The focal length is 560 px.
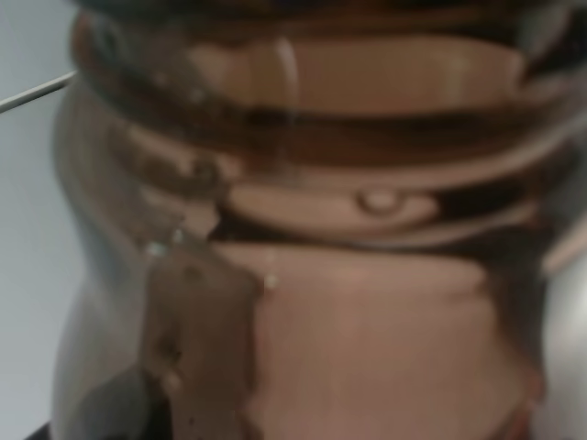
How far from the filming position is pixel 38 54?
44.6 cm

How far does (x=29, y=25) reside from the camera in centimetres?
45.3
